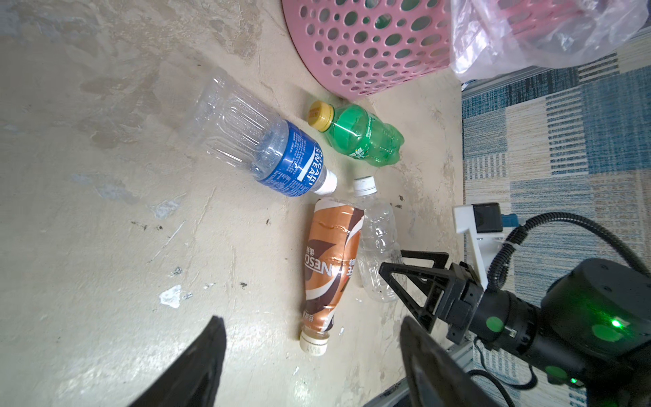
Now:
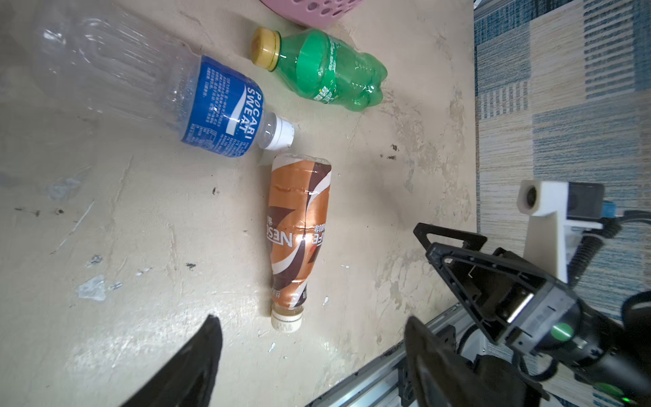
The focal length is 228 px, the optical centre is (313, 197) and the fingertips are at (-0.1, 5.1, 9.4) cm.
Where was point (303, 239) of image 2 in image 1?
[340, 270]
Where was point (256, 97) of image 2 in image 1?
[320, 154]
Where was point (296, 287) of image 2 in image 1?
[328, 312]
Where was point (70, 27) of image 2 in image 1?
[222, 102]
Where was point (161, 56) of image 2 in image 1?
[268, 123]
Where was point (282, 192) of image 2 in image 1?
[326, 229]
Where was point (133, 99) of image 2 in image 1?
[242, 150]
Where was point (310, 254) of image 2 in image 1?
[343, 284]
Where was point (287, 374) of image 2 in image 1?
[305, 399]
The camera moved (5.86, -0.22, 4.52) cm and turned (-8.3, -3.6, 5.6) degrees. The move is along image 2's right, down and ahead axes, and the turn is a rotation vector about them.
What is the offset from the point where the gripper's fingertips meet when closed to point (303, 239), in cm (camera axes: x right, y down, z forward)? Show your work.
Same point in image 1: (340, 270)
Lens distortion: small
With the camera's turn undone = (340, 270) rotated by (8.3, 3.6, -5.6) degrees = (359, 232)
Shift in x = 359 - 303 = 56 px
Pixels from centre = 359 - 313 = 46 px
Depth = (focal length · move right - pixels from centre · move ahead) / shift = (228 · 5.86 - 46 · 4.52) / 56 = (1336.08 - 207.92) / 56 = 1128.16 / 56 = 20.1 cm
Right of the camera ≈ -0.9 cm
Down from the camera ≈ 3.5 cm
From the fingertips = (right, down, depth) - fingertips = (-0.9, 3.5, 20.1) - (-0.1, 5.1, 9.4) = (-0.8, -1.6, 10.7) cm
Is that point where the fingertips would close? no
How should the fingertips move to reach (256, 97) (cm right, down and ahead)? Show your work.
Same point in image 1: (320, 154)
Lens distortion: small
With the camera's turn undone = (320, 154) rotated by (8.3, 3.6, -5.6) degrees = (329, 117)
Shift in x = 329 - 256 = 73 px
Pixels from centre = 329 - 313 = 16 px
Depth = (focal length · move right - pixels from centre · move ahead) / shift = (228 · 5.86 - 16 · 4.52) / 73 = (1336.08 - 72.32) / 73 = 1263.76 / 73 = 17.3 cm
Right of the camera ≈ -4.3 cm
Down from the camera ≈ -7.1 cm
From the fingertips = (right, down, depth) - fingertips = (-4.3, -7.1, 17.3) - (-0.1, 5.1, 9.4) = (-4.2, -12.2, 7.9) cm
Is that point where the fingertips would close? no
